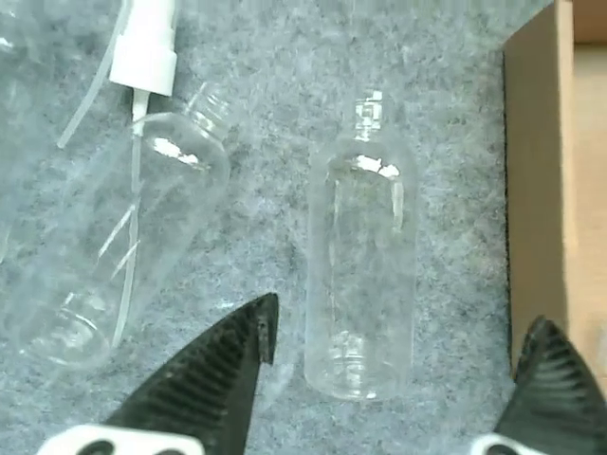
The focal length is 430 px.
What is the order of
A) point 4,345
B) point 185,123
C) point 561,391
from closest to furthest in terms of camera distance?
point 561,391 → point 185,123 → point 4,345

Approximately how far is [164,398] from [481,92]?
168 mm

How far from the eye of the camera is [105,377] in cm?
18.2

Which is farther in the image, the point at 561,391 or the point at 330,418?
the point at 330,418

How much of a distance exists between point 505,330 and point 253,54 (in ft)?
0.526

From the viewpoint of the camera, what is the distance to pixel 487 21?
0.597ft

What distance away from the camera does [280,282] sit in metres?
0.183

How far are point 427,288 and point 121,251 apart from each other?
0.131 meters

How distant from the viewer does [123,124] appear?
176mm

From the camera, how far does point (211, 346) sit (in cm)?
9.9

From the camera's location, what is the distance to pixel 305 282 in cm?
18.4

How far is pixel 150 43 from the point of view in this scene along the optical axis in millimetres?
158

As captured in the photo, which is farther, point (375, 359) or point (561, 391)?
point (375, 359)

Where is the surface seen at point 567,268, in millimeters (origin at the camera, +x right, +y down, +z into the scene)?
(86, 14, 145)

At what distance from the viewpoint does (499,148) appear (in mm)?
185

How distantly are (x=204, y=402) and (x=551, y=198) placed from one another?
13.2cm

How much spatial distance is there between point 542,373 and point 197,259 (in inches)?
5.30

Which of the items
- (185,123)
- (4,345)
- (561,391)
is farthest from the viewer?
(4,345)

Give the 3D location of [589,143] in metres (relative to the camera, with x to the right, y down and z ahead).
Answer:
(0.119, -0.037, 0.185)

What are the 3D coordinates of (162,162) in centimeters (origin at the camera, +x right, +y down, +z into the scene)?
(-6.3, -2.7, 17.8)

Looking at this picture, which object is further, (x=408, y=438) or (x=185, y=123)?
(x=408, y=438)

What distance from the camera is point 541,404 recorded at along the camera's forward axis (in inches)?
3.22

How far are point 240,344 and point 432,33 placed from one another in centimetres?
15.1
